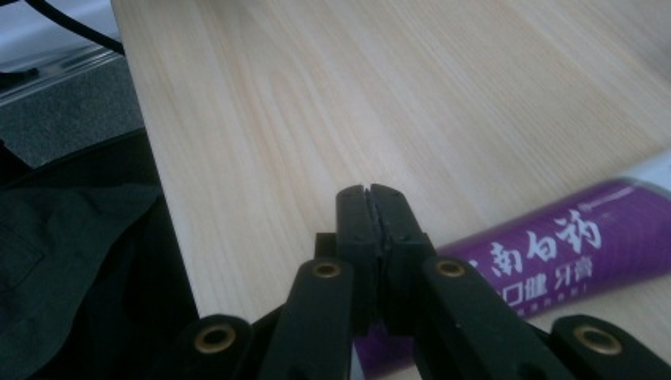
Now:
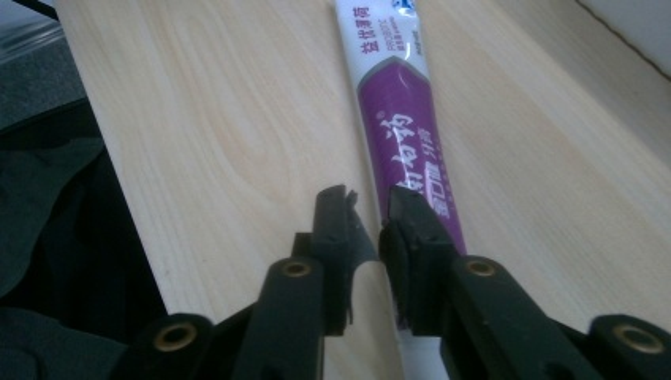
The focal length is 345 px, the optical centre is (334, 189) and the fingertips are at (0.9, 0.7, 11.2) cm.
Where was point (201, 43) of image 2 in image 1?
[286, 103]
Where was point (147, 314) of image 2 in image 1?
out of view
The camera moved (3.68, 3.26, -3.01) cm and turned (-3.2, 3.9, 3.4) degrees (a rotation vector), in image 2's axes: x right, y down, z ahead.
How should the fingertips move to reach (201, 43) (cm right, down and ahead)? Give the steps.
Same point in image 1: (286, 103)
Lens distortion: small
With the camera's turn undone = (286, 103) rotated by (3.2, -3.9, -3.4) degrees = (255, 85)
Shift in x = 255 - 201 = 54 px
Pixels from centre = 255 - 334 = -79 px
Depth = (focal length × move right - pixels from centre × move ahead) / shift = (345 × 3.68 - (-79) × (-3.01)) / 54 = (1269.6 - 237.79) / 54 = 1031.81 / 54 = 19.1 cm
Right of the camera = (x - centre x) × depth / focal length = (201 - 334) × 19.1 / 345 = -7.4 cm
Down from the camera = (y - centre y) × depth / focal length = (43 - 189) × 19.1 / 345 = -8.1 cm
Offset = (right, down, depth) - fingertips = (-7.4, -8.1, 19.1) - (0.9, 0.7, 11.2) = (-8.3, -8.8, 7.9) cm
Between the fingers? no
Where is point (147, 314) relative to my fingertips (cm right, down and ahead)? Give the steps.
Same point in image 1: out of view, so can't triangulate
Depth ≈ 21.9 cm
Right of the camera = (x - centre x) × depth / focal length = (147 - 334) × 21.9 / 345 = -11.9 cm
Down from the camera = (y - centre y) × depth / focal length = (314 - 189) × 21.9 / 345 = 7.9 cm
Offset = (right, down, depth) - fingertips = (-11.9, 7.9, 21.9) - (0.9, 0.7, 11.2) = (-12.8, 7.2, 10.7) cm
Between the fingers? no
